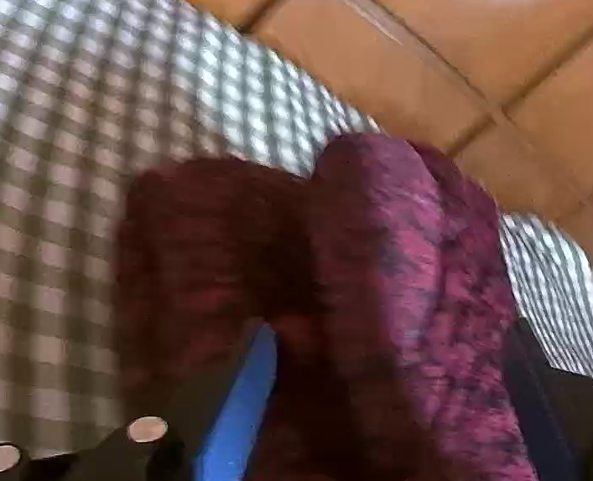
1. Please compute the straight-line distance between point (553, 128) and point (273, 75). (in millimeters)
513 mm
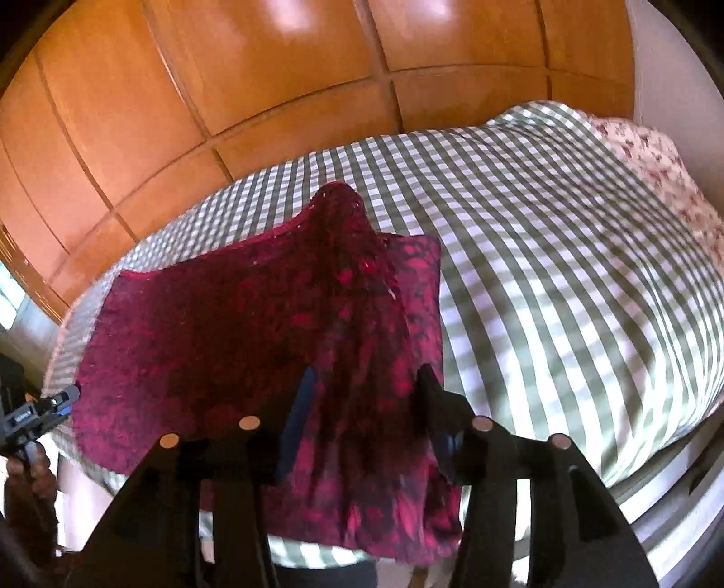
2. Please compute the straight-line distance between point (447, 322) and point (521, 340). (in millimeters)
61 mm
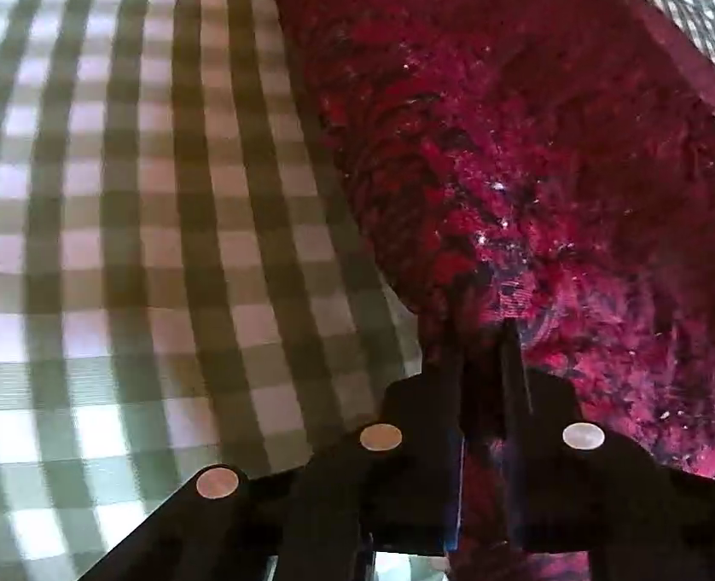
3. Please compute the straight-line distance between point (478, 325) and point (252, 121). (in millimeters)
124 mm
